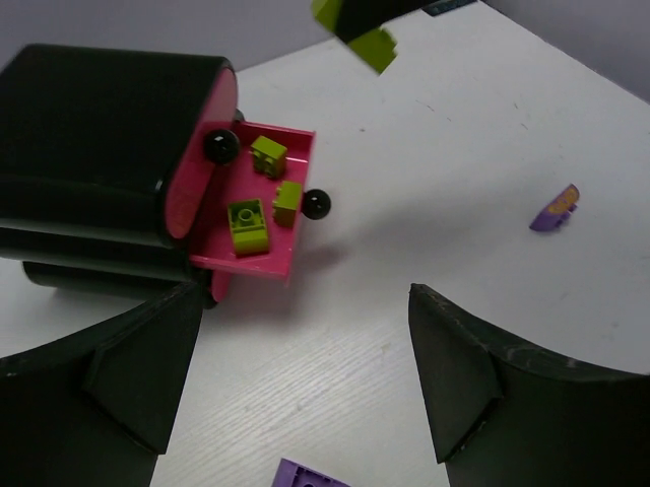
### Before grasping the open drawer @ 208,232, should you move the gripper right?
no

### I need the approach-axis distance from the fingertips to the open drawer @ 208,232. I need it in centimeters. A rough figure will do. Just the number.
17

